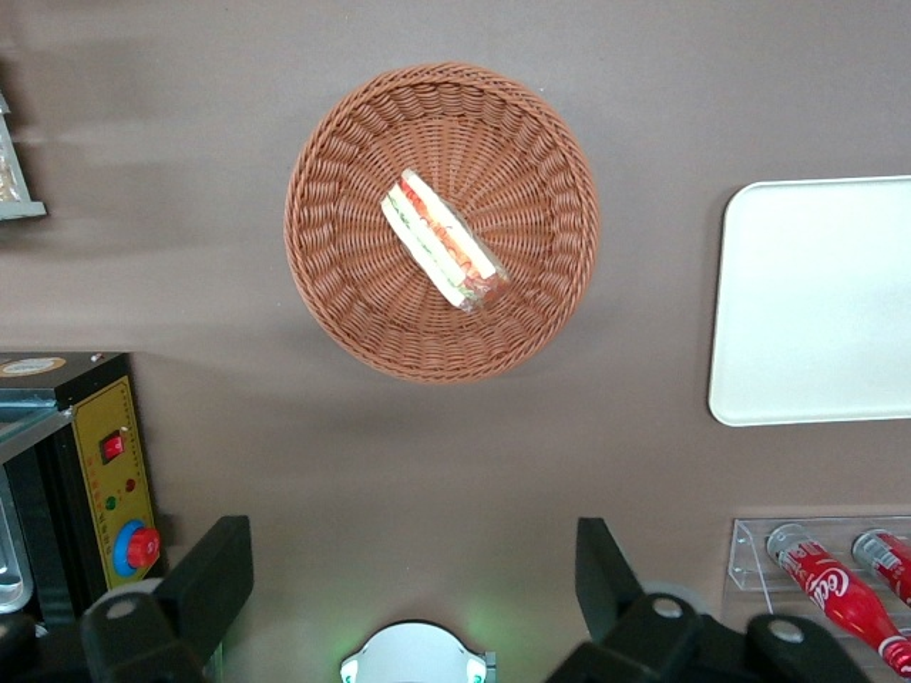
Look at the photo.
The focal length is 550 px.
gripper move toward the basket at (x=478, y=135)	0.033 m to the right; 0.193 m up; 0.403 m forward
